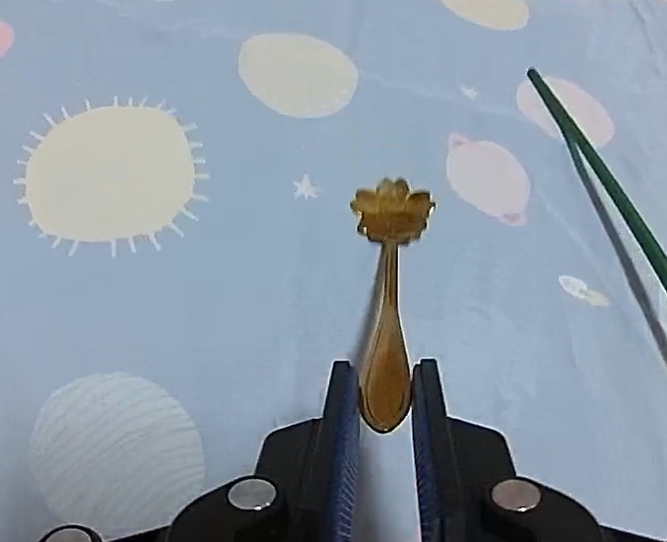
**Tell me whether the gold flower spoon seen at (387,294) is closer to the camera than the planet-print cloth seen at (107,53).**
yes

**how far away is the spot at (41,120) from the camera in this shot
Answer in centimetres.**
20.1 cm

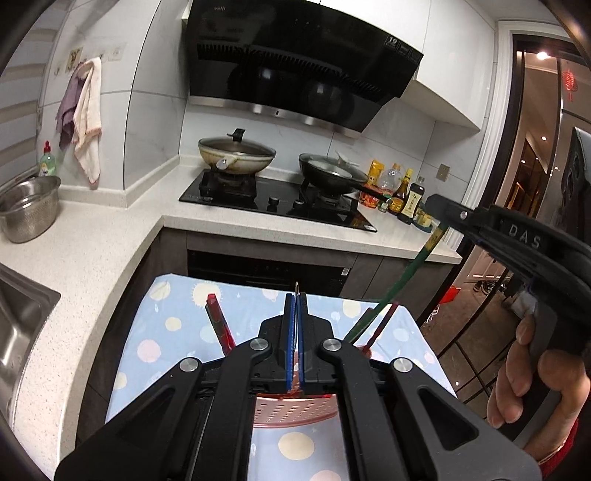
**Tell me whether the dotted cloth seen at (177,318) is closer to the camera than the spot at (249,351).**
no

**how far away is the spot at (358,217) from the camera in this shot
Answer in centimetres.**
95.6 cm

